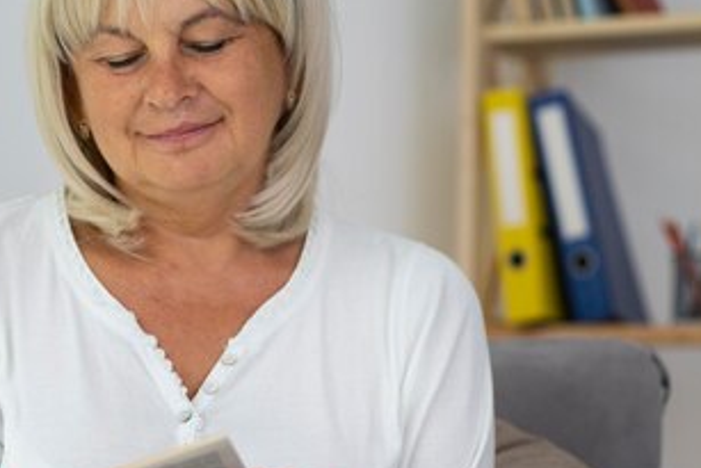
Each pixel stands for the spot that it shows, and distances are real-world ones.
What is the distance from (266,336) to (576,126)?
1.59m

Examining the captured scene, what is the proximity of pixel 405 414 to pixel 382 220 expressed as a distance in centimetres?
177

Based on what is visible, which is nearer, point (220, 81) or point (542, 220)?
point (220, 81)

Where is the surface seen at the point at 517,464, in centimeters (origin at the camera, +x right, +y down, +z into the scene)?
(16, 22, 193)

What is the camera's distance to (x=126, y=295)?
1642 mm

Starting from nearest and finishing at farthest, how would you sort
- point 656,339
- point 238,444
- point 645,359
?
point 238,444 < point 645,359 < point 656,339

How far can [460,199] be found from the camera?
10.6 feet

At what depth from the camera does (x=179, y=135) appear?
5.31 feet

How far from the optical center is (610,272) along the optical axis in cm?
315

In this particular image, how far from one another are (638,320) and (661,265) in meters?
0.25

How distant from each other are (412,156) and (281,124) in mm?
1679

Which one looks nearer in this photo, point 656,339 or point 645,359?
point 645,359

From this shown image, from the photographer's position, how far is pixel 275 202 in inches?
67.4

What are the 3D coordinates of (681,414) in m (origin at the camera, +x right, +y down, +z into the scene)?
(0.57, 0.31, 3.48)

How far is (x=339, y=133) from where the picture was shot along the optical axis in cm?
336

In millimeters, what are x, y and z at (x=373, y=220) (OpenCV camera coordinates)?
(38, -23, 3398)

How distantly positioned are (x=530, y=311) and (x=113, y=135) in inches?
63.6

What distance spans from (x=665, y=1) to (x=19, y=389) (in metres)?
2.18

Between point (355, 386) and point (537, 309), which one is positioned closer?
point (355, 386)

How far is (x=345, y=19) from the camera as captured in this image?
337 centimetres

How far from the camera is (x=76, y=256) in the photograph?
1640 millimetres

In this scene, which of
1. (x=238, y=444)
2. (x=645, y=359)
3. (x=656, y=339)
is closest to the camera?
(x=238, y=444)

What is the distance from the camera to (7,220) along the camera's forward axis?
5.45 feet
